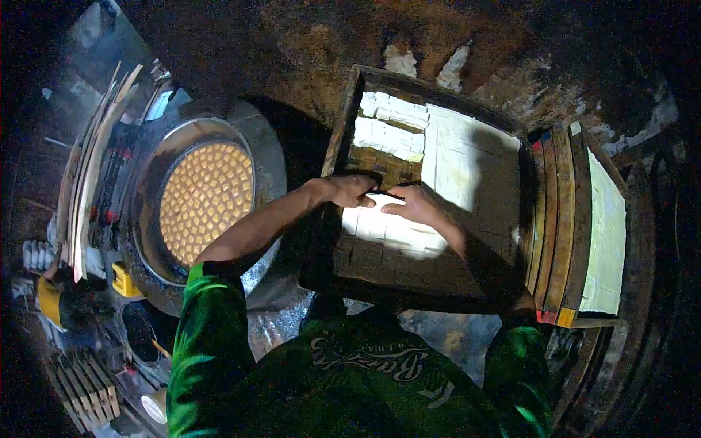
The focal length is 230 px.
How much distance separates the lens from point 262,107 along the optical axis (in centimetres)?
90.9

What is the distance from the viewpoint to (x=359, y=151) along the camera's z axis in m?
0.56

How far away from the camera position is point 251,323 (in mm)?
1372

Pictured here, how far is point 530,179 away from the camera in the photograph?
1.927 ft

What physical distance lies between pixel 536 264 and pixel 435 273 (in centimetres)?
40.2

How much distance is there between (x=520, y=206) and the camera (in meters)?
0.57

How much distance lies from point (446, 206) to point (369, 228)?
8.41 inches

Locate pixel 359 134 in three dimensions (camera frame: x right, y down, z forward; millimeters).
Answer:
(19, -220, 539)

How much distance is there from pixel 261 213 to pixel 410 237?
1.111ft

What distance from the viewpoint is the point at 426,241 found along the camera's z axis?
51.7 centimetres

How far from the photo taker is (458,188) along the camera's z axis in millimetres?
545

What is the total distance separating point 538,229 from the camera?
0.56 metres

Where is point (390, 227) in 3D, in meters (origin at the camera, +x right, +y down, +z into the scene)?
(0.089, 0.012, 0.516)

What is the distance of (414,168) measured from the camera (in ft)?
1.86

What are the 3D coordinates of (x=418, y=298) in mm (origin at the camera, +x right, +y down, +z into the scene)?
(160, 183, 498)
